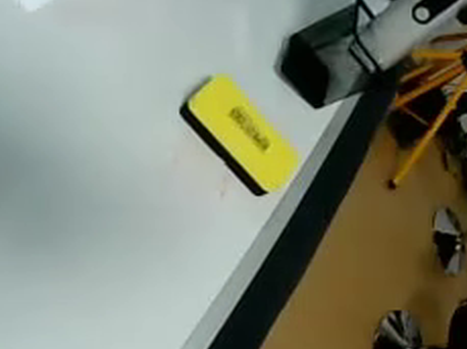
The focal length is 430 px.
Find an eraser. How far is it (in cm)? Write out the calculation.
Pixel: (243, 133)
Opposite edges: (198, 88), (287, 183)
Apparent size = sqrt((287 - 198)^2 + (183 - 88)^2) = 130 px
True size ≈ 11.4 cm
Depth = focal length * true size / apparent size = 430 * 11.4 / 130 = 37.7 cm
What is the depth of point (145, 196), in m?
0.326
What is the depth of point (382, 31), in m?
0.381
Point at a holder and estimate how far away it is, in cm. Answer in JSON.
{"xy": [323, 54], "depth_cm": 43.3}
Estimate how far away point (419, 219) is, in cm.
198.5
